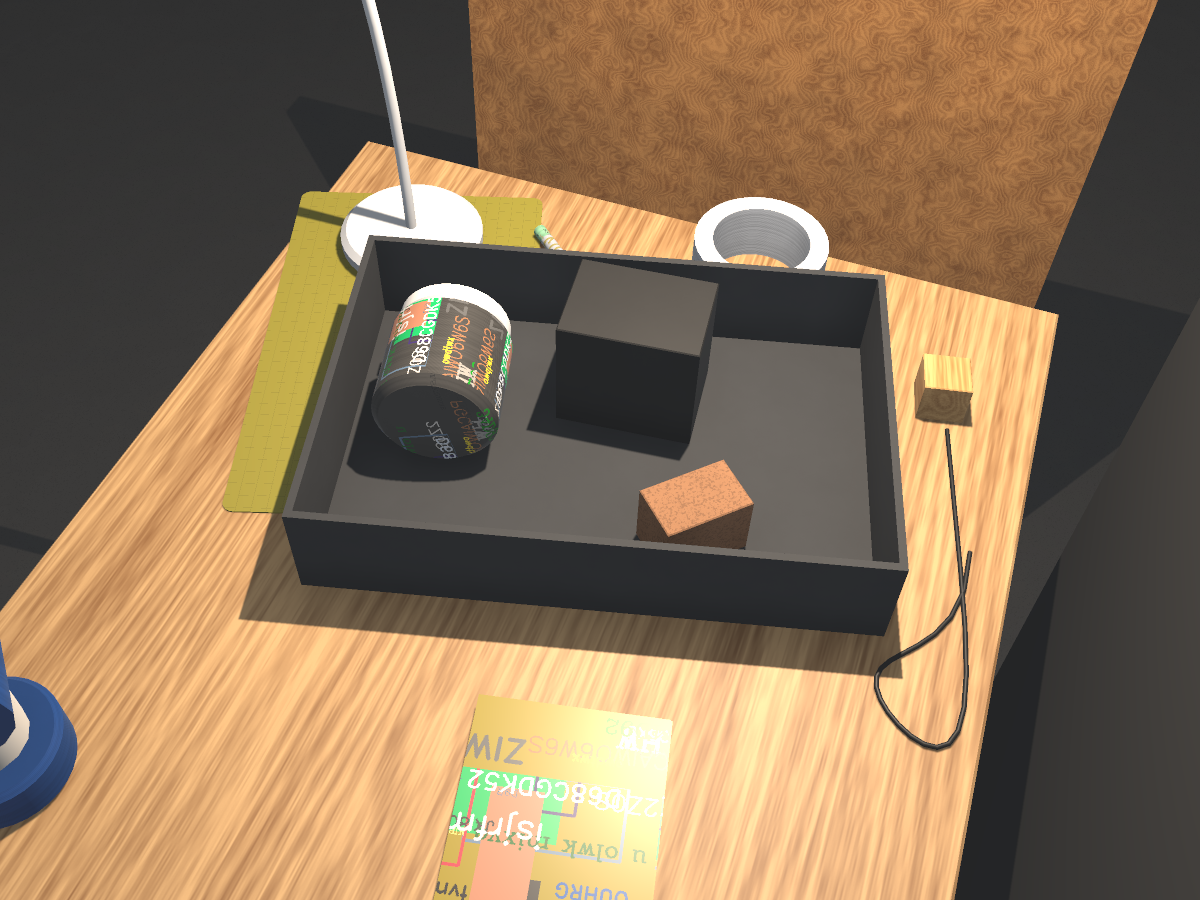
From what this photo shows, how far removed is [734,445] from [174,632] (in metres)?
0.400

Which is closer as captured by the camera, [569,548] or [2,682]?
[2,682]

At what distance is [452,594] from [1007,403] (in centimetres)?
43.9

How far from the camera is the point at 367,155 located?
1.111 meters

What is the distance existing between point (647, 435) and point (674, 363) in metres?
0.081

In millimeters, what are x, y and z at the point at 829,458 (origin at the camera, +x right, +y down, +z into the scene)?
(164, 6, 898)

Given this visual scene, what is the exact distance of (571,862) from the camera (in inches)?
27.60

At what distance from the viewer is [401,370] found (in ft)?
2.725

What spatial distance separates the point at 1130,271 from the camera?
2201mm

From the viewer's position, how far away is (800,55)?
1196 mm

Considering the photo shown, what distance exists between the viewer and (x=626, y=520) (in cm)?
85.9

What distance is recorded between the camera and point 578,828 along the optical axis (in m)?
0.714

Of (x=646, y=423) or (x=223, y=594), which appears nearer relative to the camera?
(x=223, y=594)

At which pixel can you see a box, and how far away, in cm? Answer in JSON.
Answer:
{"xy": [696, 509], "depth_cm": 80.5}

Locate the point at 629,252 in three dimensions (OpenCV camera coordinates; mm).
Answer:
(24, -163, 1038)

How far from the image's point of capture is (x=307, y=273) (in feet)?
3.318

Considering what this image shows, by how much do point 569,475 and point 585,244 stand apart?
0.248 meters

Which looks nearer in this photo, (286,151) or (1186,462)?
(1186,462)
